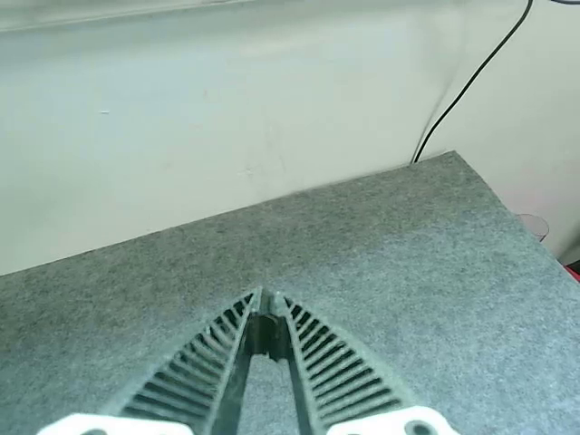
1. in the picture how much farther away the pale wall at (226, 109) is than the spot at (62, 86)
I need it in cm.
6.2
2. I'm wondering how far the pale wall at (226, 109) is from the spot at (169, 233). I need it in cm.
15.0
3. How far is the spot at (120, 306) from where the picture was taken (cm)?
37.5
4. Is the camera closer to the spot at (169, 420) than to the spot at (320, 305)?
Yes
